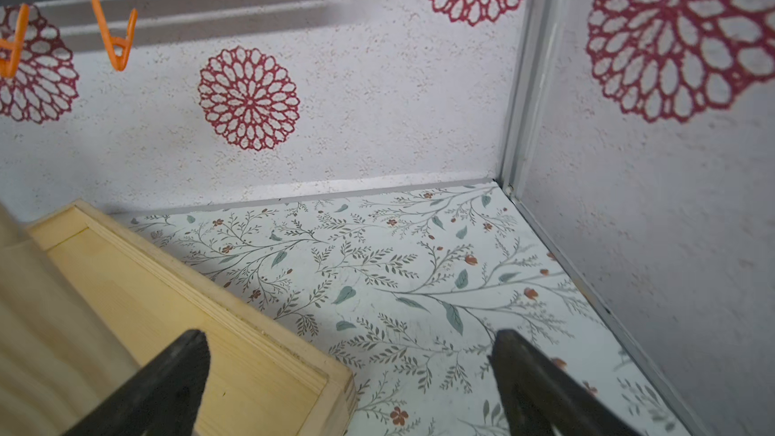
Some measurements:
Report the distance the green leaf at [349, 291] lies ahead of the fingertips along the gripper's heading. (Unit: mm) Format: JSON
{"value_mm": 216}
